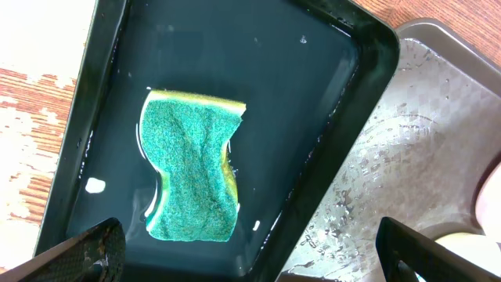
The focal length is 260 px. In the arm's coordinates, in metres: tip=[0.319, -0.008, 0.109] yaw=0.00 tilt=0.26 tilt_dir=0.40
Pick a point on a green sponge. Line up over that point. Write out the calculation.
Green sponge: pixel (190, 121)
Spot straight below the gripper: (218, 146)
Offset right in the picture ≈ -0.018 m
Offset up in the picture ≈ 0.018 m
Picture right, in the arm's axes = (cos(yaw), sin(yaw)) = (cos(0.00), sin(0.00)) = (1.000, 0.000)
Picture up, in the arm's axes = (-sin(yaw), cos(yaw)) = (0.000, 1.000)
Move = offset right * picture right + offset up * picture up = -0.018 * (1.000, 0.000) + 0.018 * (0.000, 1.000) = (-0.018, 0.018) m
Target = tip + move = (0.319, -0.008) + (-0.018, 0.018) = (0.301, 0.010) m
Length of the move = sqrt((-0.018)^2 + 0.018^2) = 0.025 m
Lined up already (within 0.02 m)? 0.025 >= 0.02, so no
